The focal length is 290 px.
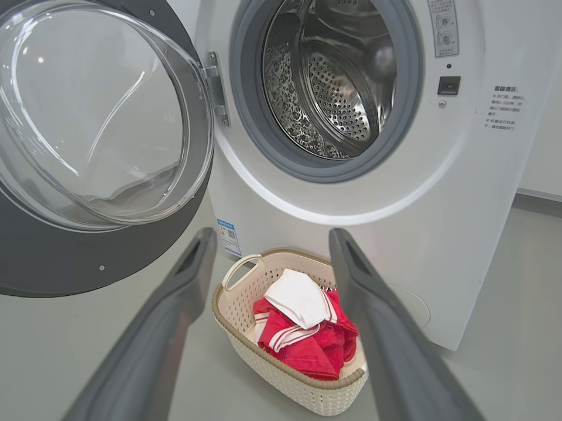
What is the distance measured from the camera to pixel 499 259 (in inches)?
29.85

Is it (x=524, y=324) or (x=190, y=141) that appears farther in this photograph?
(x=524, y=324)

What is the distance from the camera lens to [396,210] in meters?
0.467

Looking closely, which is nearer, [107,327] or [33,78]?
[33,78]

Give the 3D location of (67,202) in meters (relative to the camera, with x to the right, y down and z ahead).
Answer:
(-0.260, -0.010, 0.330)

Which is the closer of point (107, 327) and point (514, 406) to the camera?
point (514, 406)

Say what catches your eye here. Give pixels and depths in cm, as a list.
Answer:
- small blue label (226, 234): 77.0 cm

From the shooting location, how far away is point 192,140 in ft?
1.509

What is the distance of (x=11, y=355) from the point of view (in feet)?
1.986

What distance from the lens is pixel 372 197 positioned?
1.635ft

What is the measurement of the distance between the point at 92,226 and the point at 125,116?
154 mm

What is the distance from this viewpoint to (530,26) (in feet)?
0.972

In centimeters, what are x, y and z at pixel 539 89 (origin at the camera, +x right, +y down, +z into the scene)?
(26.8, -12.6, 31.3)

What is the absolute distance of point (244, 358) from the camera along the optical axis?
520mm

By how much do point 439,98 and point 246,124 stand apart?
33.3 cm

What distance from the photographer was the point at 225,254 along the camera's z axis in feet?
2.777

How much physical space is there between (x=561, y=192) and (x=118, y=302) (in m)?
1.308

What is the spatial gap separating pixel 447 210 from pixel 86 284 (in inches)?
20.33
